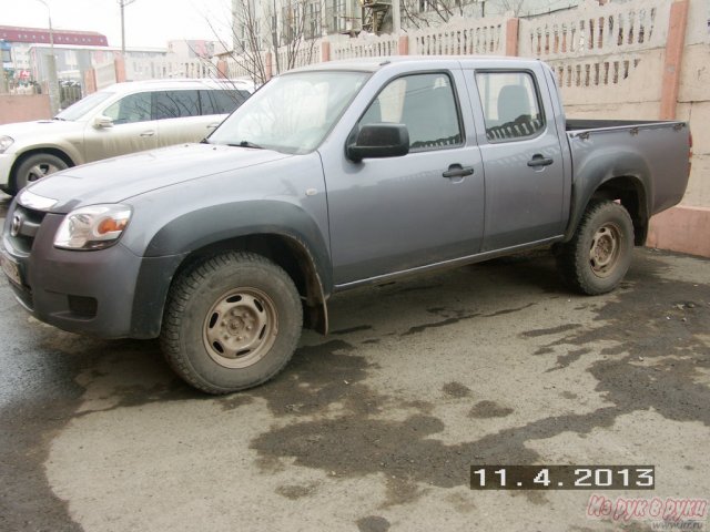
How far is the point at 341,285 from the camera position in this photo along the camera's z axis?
4086 millimetres

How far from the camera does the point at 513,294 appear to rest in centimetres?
575

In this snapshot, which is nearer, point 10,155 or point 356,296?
point 356,296

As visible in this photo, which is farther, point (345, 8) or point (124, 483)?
point (345, 8)

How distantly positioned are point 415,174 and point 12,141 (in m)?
7.49

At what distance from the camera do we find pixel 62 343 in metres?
4.62

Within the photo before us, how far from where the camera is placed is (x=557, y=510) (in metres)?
2.76

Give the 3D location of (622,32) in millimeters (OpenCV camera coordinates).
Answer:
(2917, -2543, 7227)

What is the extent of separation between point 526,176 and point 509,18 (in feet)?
14.2

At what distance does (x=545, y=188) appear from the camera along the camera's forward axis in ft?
16.2

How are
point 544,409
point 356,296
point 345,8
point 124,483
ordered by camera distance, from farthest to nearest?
point 345,8, point 356,296, point 544,409, point 124,483

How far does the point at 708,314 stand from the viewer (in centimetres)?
518

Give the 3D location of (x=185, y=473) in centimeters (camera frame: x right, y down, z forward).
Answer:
(-77, 94, 301)

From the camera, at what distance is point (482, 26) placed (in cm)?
869

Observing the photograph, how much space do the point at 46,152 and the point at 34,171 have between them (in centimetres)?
32

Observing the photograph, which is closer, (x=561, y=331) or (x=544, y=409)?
(x=544, y=409)

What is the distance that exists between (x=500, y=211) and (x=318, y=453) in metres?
2.34

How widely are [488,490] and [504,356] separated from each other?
1564 millimetres

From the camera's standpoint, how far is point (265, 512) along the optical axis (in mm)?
2725

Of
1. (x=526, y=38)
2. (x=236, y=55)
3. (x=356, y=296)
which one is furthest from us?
(x=236, y=55)

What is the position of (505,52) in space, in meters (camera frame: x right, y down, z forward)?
(1.91, -2.71, 8.41)

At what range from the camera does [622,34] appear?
724 centimetres

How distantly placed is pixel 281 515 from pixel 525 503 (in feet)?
3.36
